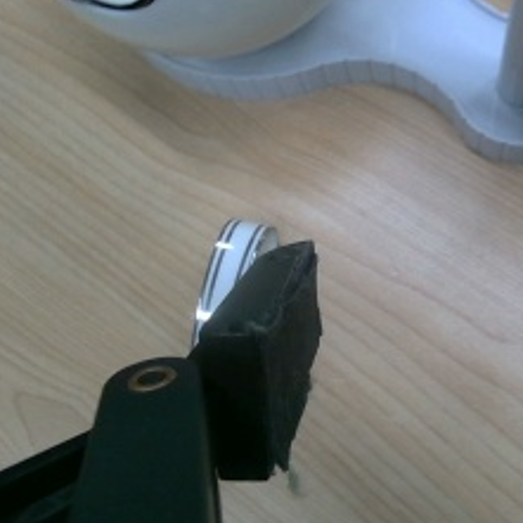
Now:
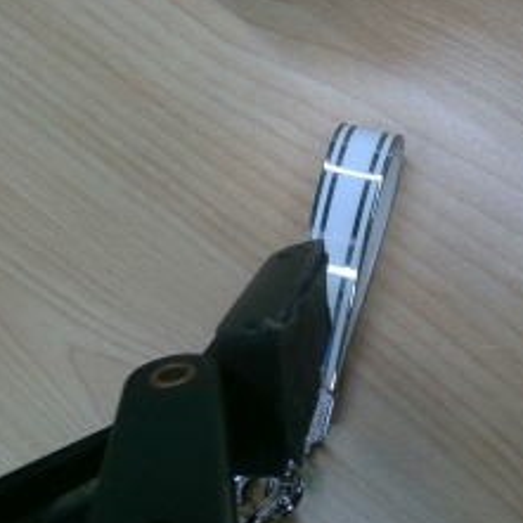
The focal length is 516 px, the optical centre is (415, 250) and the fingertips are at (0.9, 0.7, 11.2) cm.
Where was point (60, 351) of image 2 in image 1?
[7, 396]
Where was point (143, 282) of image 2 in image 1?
[80, 339]
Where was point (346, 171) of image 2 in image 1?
[231, 247]
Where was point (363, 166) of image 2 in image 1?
[243, 245]
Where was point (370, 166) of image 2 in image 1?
[248, 245]
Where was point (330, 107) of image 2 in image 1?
[230, 208]
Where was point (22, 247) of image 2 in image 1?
out of view
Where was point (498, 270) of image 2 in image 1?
[349, 324]
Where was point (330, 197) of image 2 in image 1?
[217, 268]
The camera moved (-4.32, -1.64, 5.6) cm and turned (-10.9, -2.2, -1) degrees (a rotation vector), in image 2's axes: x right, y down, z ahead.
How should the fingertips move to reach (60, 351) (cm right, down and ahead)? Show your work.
Match in image 1: (7, 396)
Lens distortion: small
Without the rotation = (7, 396) rotated by (10.9, 2.2, 1) degrees = (49, 285)
Disparity in y = 285 - 351 = -66 px
Pixels from centre = 285 - 250 = 35 px
Depth = (focal length × move down - pixels from centre × move ahead) / disparity = (516 × (-1.64) - 35 × 5.6) / (-66) = (-846.24 - 196) / (-66) = -1042.24 / (-66) = 15.8 cm
Right of the camera = (x - centre x) × depth / focal length = (60 - 415) × 15.8 / 516 = -10.9 cm
Down from the camera = (y - centre y) × depth / focal length = (351 - 250) × 15.8 / 516 = 3.1 cm
From the fingertips = (right, down, depth) - fingertips = (-10.9, 3.1, 15.8) - (0.9, 0.7, 11.2) = (-11.8, 2.4, 4.6) cm
Would the fingertips close on that exact spot? no
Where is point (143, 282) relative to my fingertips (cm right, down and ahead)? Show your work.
Match in image 1: (80, 339)
Lens distortion: small
Without the rotation = (80, 339) rotated by (10.9, 2.2, 1) degrees = (111, 234)
Disparity in y = 234 - 282 = -48 px
Pixels from centre = 234 - 250 = -16 px
Depth = (focal length × move down - pixels from centre × move ahead) / disparity = (516 × (-1.64) - (-16) × 5.6) / (-48) = (-846.24 - (-89.6)) / (-48) = -756.64 / (-48) = 15.8 cm
Right of the camera = (x - centre x) × depth / focal length = (143 - 415) × 15.8 / 516 = -8.3 cm
Down from the camera = (y - centre y) × depth / focal length = (282 - 250) × 15.8 / 516 = 1.0 cm
From the fingertips = (right, down, depth) - fingertips = (-8.3, 1.0, 15.8) - (0.9, 0.7, 11.2) = (-9.2, 0.3, 4.6) cm
Would the fingertips close on that exact spot? no
